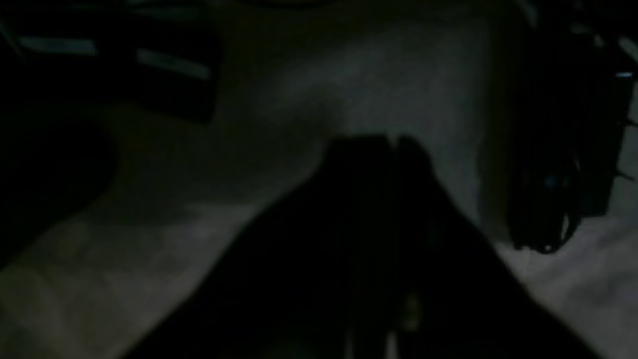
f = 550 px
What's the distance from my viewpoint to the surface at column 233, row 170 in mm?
689 millimetres

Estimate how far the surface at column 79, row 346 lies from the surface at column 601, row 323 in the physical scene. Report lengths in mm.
812 millimetres

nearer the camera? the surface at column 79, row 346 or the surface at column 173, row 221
The surface at column 173, row 221

